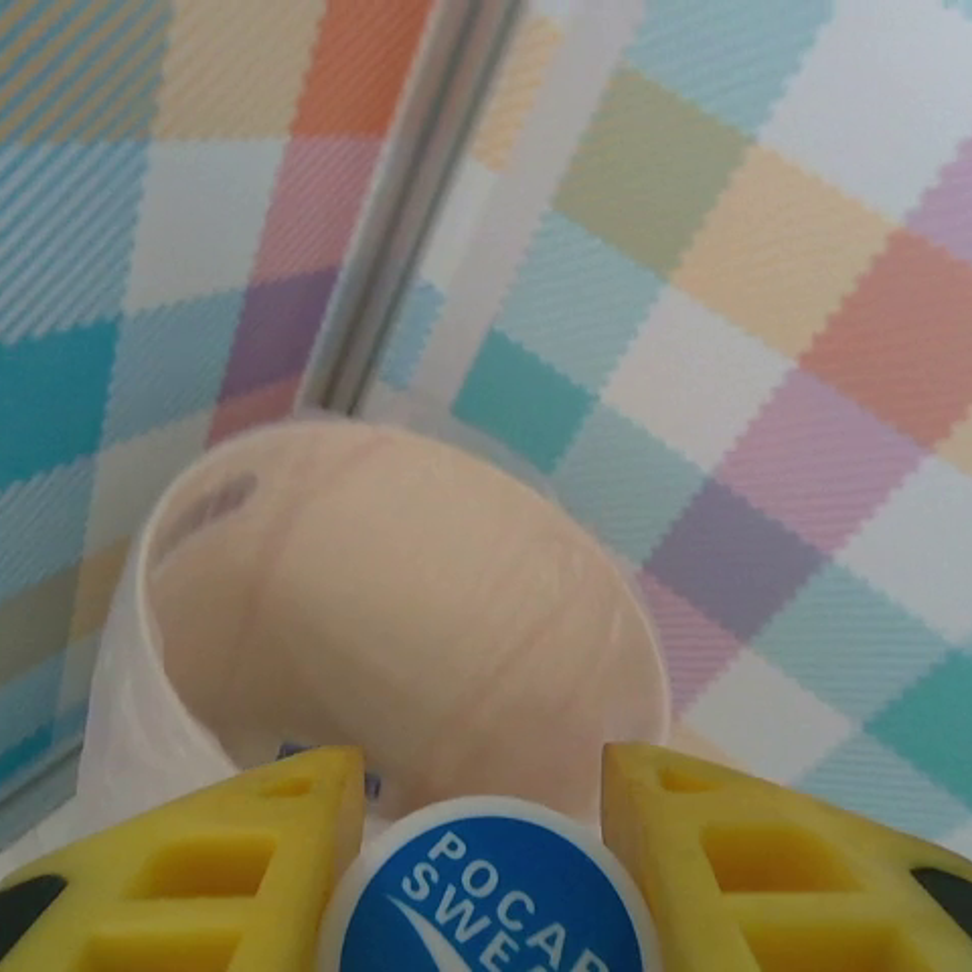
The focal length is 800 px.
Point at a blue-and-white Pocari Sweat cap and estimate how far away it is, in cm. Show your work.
Pixel: (491, 906)
Edges: (341, 884), (632, 884)
Span in pixels = 632 - 341 = 291 px
Physical span ≈ 2.6 cm
Distance from the camera = focal length × physical span / span in pixels = 800 × 2.6 / 291 = 7.1 cm
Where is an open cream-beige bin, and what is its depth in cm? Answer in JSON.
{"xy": [408, 608], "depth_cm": 53.8}
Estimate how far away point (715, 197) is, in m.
0.439
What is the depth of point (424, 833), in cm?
7.3
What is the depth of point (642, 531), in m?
0.540
